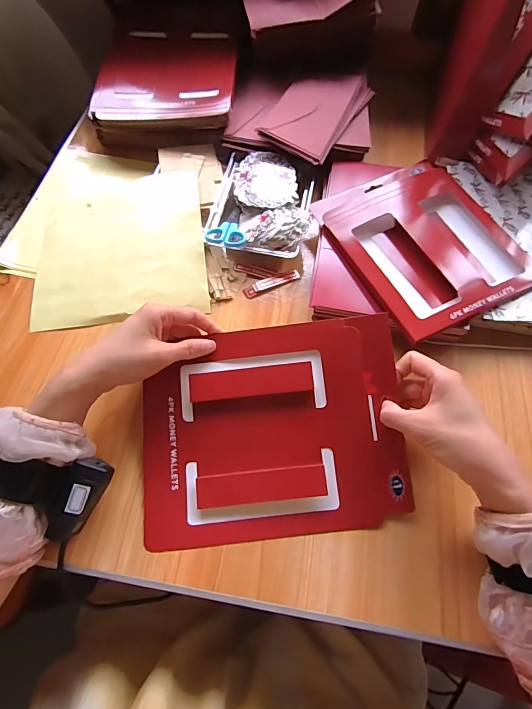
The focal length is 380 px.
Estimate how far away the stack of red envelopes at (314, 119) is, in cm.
55.8
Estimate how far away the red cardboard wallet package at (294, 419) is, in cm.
37.6
